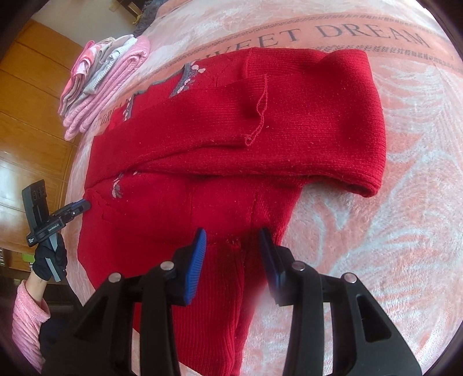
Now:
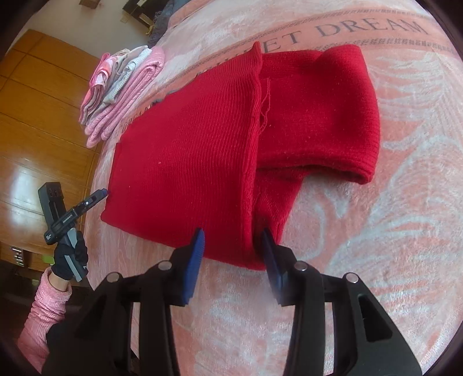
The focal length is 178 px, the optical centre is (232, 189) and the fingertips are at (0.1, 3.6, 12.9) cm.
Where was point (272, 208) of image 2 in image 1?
[270, 217]
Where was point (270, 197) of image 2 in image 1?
[267, 206]
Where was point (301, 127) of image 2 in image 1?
[303, 132]
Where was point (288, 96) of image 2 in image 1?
[287, 96]
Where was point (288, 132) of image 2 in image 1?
[289, 136]
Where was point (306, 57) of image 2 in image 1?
[308, 56]
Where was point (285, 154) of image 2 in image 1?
[289, 162]
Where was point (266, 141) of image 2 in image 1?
[263, 143]
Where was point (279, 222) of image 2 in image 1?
[277, 233]
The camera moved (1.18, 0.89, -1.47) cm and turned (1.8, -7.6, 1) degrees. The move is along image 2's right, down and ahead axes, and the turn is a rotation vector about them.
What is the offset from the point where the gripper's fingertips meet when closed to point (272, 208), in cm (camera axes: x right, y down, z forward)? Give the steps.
In image 1: (270, 217)
Lens distortion: small
Corrected for the turn = (270, 217) rotated by (-1.8, 7.6, -1) degrees = (296, 223)
Disparity in x = 296 - 272 = 24 px
Pixels from centre = 296 - 232 = 64 px
Depth = (focal length * move right - pixels from centre * move ahead) / disparity = (178 * 1.18 - 64 * (-1.47)) / 24 = (210.04 - (-94.08)) / 24 = 304.12 / 24 = 12.7 cm
Right of the camera = (x - centre x) * depth / focal length = (272 - 232) * 12.7 / 178 = 2.9 cm
Down from the camera = (y - centre y) * depth / focal length = (208 - 189) * 12.7 / 178 = 1.4 cm
From the fingertips = (right, down, depth) - fingertips = (2.9, 1.4, 12.7) - (0.1, 3.6, 12.9) = (2.8, -2.2, -0.2) cm
Would closing now pinch that exact spot? no
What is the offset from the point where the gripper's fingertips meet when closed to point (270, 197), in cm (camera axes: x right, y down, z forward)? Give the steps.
In image 1: (267, 206)
Lens distortion: small
Corrected for the turn = (267, 206) rotated by (-1.8, 7.6, -1) degrees = (293, 212)
Disparity in x = 293 - 270 = 23 px
Pixels from centre = 293 - 232 = 61 px
Depth = (focal length * move right - pixels from centre * move ahead) / disparity = (178 * 1.18 - 61 * (-1.47)) / 23 = (210.04 - (-89.67)) / 23 = 299.71 / 23 = 13.0 cm
Right of the camera = (x - centre x) * depth / focal length = (270 - 232) * 13.0 / 178 = 2.8 cm
Down from the camera = (y - centre y) * depth / focal length = (197 - 189) * 13.0 / 178 = 0.6 cm
From the fingertips = (right, down, depth) - fingertips = (2.8, 0.6, 13.0) - (0.1, 3.6, 12.9) = (2.7, -3.0, 0.1) cm
Would closing now pinch that exact spot? no
